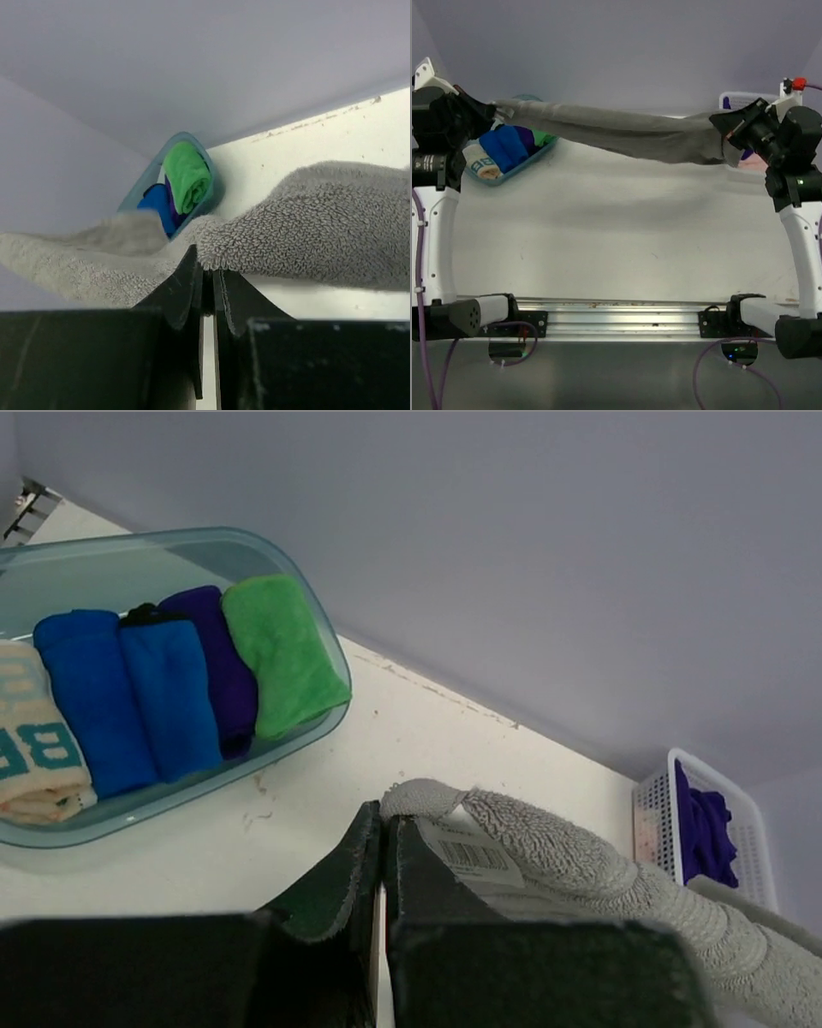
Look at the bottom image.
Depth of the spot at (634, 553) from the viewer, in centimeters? 52.4 centimeters
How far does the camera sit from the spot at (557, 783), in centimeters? 79.8 centimeters
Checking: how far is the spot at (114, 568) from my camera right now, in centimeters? 46.7 centimeters
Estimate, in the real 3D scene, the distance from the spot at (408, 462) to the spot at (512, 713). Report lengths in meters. 0.433 meters
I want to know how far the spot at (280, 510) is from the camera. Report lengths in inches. 20.9 inches
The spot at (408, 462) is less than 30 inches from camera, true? yes
